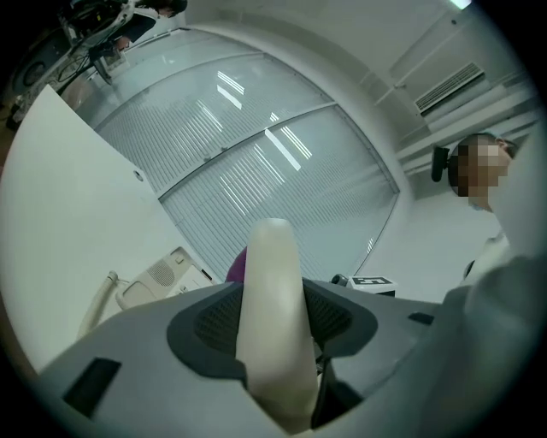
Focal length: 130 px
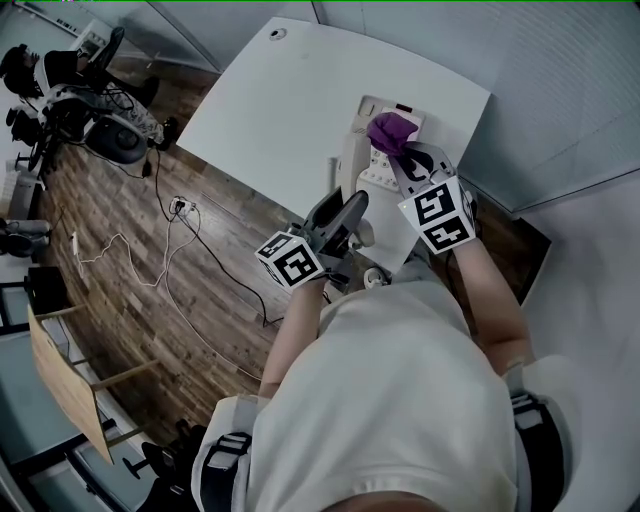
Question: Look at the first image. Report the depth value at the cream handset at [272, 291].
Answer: About 8.6 cm

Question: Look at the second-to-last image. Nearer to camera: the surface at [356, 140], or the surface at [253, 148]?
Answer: The surface at [253, 148]

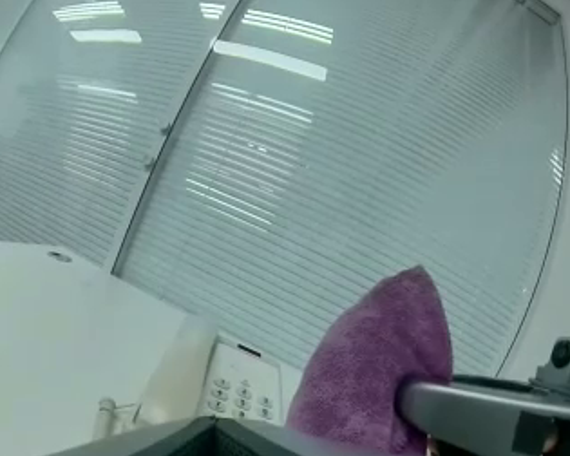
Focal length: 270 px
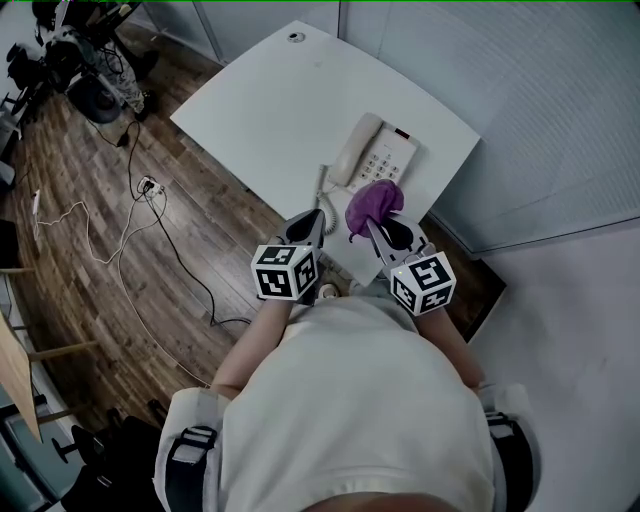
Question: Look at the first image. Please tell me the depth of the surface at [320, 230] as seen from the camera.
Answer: About 71.8 cm

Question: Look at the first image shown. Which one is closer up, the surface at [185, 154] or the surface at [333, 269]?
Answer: The surface at [185, 154]

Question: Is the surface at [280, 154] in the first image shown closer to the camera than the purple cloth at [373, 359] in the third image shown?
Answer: No

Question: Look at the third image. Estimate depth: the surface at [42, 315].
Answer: About 27.4 cm

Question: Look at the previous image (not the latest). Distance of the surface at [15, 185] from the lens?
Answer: About 67.7 cm

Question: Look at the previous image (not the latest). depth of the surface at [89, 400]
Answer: About 18.7 cm

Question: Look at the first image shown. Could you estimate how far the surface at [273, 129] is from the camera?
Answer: About 73.1 cm

